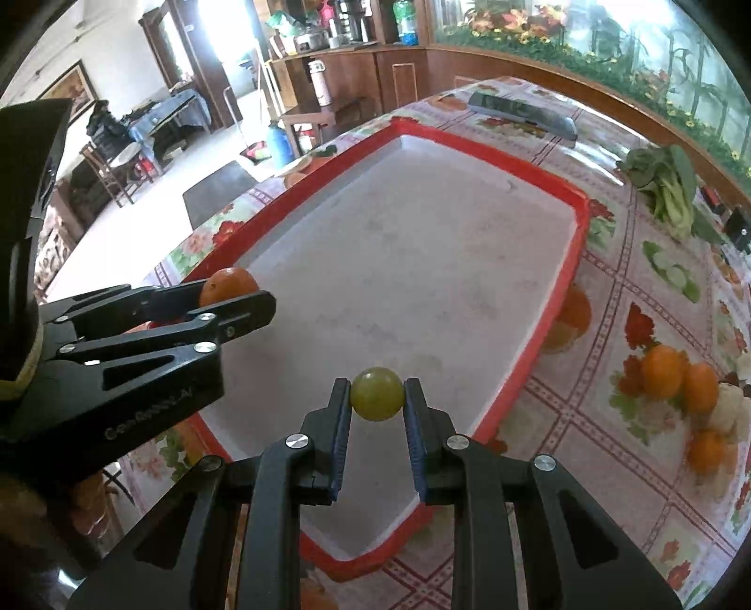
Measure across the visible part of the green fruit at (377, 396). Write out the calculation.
True size: about 2.2 cm
Endpoints: (377, 367), (377, 421)
Size in the image = 421 - 367 = 54 px
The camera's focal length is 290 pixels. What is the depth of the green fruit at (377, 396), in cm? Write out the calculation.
Distance from the camera = focal length * true size / size in the image = 290 * 2.2 / 54 = 11.8 cm
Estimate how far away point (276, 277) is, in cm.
19.7
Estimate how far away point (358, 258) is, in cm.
19.6
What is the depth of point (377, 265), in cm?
19.0
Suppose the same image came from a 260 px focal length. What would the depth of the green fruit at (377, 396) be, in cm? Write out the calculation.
Distance from the camera = focal length * true size / size in the image = 260 * 2.2 / 54 = 10.6 cm
